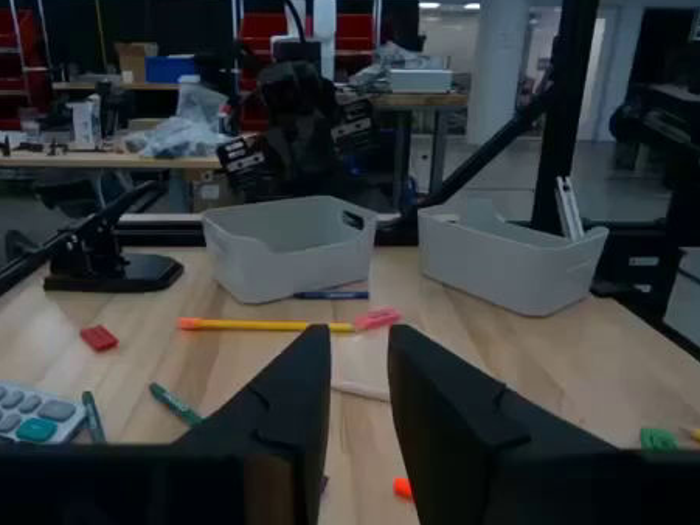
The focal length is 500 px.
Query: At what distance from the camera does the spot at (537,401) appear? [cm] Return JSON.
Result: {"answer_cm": 41.7}
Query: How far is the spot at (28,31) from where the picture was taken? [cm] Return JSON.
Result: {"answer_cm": 425.7}
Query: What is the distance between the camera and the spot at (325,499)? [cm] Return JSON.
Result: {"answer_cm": 31.0}
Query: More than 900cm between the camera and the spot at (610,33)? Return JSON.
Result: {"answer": false}
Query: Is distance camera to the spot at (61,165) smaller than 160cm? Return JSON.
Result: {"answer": false}
